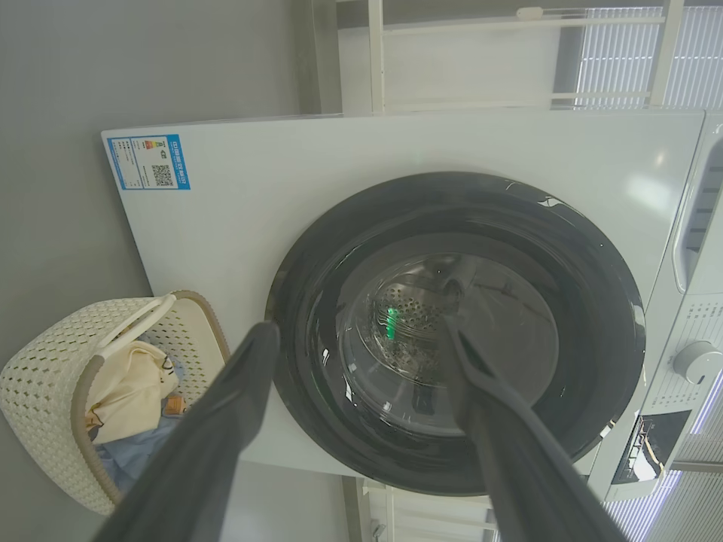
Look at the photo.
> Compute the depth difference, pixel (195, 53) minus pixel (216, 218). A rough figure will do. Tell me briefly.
The gap is 21 cm.
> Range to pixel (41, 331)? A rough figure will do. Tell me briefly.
43 cm, roughly.
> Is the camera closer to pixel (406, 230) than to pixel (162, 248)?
yes
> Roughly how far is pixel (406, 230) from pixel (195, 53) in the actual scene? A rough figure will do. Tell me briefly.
They're about 57 cm apart.
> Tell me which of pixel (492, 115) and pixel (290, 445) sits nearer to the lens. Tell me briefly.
Pixel (492, 115) is closer to the camera.
